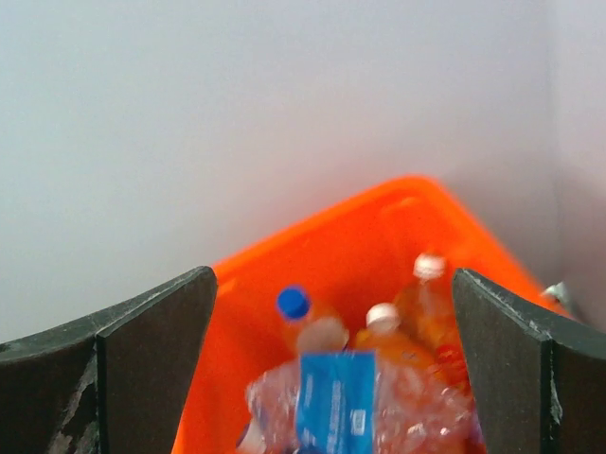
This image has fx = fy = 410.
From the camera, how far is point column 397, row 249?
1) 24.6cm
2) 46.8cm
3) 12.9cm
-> 2
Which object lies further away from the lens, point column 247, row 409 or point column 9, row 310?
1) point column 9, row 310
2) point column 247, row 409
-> 1
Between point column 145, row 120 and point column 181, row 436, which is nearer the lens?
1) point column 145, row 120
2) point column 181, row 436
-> 2
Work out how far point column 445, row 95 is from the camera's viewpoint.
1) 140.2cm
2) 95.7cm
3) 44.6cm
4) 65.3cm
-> 3
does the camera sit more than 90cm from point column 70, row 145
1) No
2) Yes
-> 1
